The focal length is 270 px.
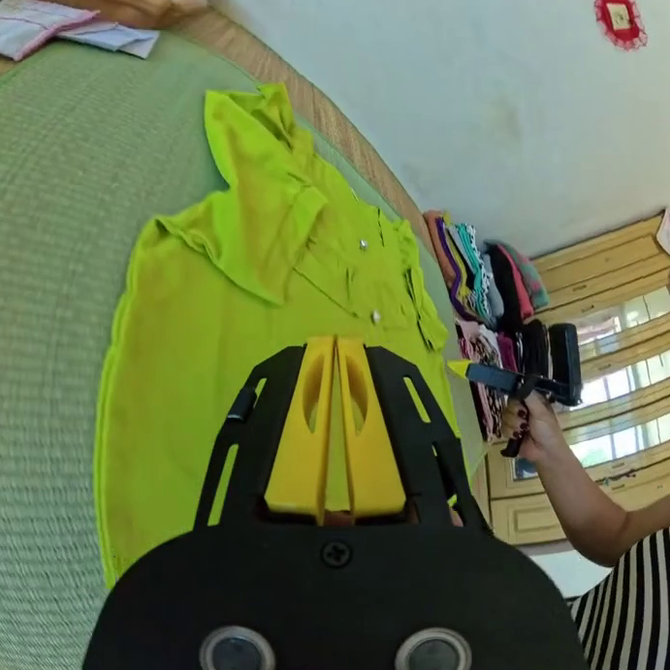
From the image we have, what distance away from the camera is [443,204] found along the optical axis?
1172 millimetres

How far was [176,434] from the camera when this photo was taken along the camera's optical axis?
15.0 cm

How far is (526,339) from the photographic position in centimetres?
126.2

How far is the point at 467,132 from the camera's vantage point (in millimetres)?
786

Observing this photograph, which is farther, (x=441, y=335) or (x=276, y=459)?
(x=441, y=335)

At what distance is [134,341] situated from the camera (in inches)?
5.68

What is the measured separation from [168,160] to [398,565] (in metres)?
0.32

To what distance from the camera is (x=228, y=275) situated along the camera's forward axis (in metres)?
0.22

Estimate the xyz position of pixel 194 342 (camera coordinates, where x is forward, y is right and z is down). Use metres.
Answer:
(0.180, -0.101, 0.004)

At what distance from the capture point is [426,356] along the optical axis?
0.56 m

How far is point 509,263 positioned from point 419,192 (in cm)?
68.4

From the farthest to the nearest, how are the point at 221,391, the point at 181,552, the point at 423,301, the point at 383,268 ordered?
the point at 423,301 > the point at 383,268 > the point at 221,391 > the point at 181,552

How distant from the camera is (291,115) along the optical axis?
32.8 centimetres

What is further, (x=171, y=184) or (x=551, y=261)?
(x=551, y=261)

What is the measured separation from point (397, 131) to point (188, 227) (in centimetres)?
94.1

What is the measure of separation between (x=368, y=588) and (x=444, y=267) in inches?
47.37

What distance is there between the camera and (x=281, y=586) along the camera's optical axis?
0.04 metres

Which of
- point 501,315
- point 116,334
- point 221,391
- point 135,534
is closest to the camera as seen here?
point 135,534

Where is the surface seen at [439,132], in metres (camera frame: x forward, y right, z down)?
(0.796, 0.379, -0.747)

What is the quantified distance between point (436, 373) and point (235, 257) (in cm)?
51.2

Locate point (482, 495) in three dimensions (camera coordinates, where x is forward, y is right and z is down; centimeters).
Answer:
(151.4, 103.2, 110.7)

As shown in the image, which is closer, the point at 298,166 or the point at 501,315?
the point at 298,166

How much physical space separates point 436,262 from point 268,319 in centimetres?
99.8
